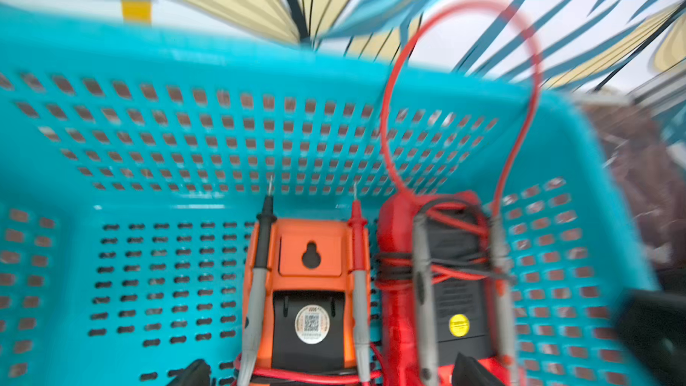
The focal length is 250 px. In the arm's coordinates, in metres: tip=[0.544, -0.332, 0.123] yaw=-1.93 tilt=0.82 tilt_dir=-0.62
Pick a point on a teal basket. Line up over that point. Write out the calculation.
Teal basket: at (136, 132)
Spot straight below the gripper: (307, 349)
Gap right in the picture ≈ -0.096 m
Gap up in the picture ≈ 0.101 m
Picture right, in the arm's axes = (cos(yaw), sin(yaw)) = (cos(-1.93), sin(-1.93)) = (-0.352, -0.936)
Picture up, in the arm's axes = (-sin(yaw), cos(yaw)) = (0.936, -0.352)
Move = gap right * picture right + gap up * picture up = -0.096 * (-0.352, -0.936) + 0.101 * (0.936, -0.352) = (0.128, 0.054) m
Target = tip + move = (0.544, -0.332) + (0.128, 0.054) = (0.672, -0.278) m
Distance to move = sqrt(0.128^2 + 0.054^2) = 0.139 m
Lined up already (within 0.02 m)? 0.139 >= 0.02, so no
